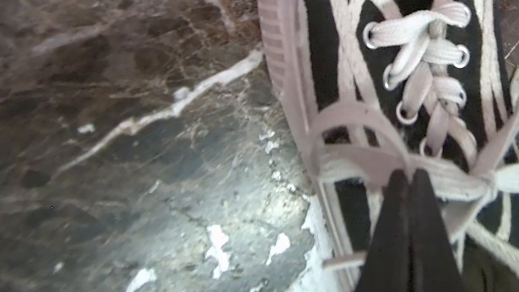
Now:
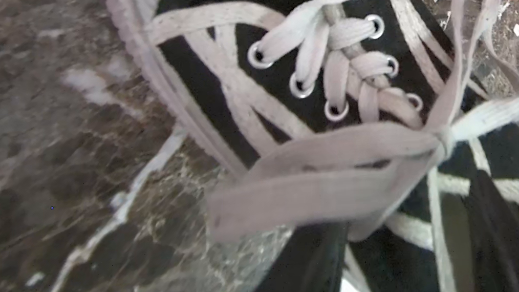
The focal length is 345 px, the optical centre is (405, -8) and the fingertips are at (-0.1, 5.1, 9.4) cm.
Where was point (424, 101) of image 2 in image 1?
[476, 142]
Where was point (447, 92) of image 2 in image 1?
[497, 142]
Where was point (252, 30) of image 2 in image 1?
[374, 11]
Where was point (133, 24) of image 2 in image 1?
out of view
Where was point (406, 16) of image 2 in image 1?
[488, 61]
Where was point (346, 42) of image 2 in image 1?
[436, 60]
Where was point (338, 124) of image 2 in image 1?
[405, 128]
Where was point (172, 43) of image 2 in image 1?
out of view
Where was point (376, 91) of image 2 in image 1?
[448, 115]
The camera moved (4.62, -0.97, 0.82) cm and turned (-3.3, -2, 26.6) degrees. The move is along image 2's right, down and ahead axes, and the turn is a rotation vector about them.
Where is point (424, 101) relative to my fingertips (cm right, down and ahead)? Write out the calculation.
Same point in image 1: (476, 142)
Lens distortion: small
Without the rotation = (476, 142) rotated by (3.3, 2, -26.6) degrees = (542, 72)
Parallax in x = 542 − 424 = 118 px
Pixels from centre = 542 − 405 = 137 px
Depth = (focal length × move right − pixels from centre × move ahead) ÷ parallax = (345 × 4.62 − 137 × 0.82) ÷ 118 = (1593.9 − 112.34) ÷ 118 = 1481.56 ÷ 118 = 12.6 cm
Right of the camera ≈ 0.7 cm
Down from the camera ≈ 3.7 cm
From the fingertips = (right, down, depth) − fingertips = (0.7, 3.7, 12.6) − (-0.1, 5.1, 9.4) = (0.8, -1.4, 3.2) cm
Would the fingertips close on that exact spot? no
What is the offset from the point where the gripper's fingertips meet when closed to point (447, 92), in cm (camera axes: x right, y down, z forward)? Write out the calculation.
Same point in image 1: (497, 142)
Lens distortion: small
Without the rotation = (497, 142) rotated by (3.3, 2, -26.6) degrees = (561, 62)
Parallax in x = 561 − 447 = 114 px
Pixels from centre = 561 − 405 = 156 px
Depth = (focal length × move right − pixels from centre × move ahead) ÷ parallax = (345 × 4.62 − 156 × 0.82) ÷ 114 = (1593.9 − 127.92) ÷ 114 = 1465.98 ÷ 114 = 12.9 cm
Right of the camera ≈ 1.6 cm
Down from the camera ≈ 3.5 cm
From the fingertips = (right, down, depth) − fingertips = (1.6, 3.5, 12.9) − (-0.1, 5.1, 9.4) = (1.7, -1.6, 3.5) cm
Would the fingertips close on that exact spot? no
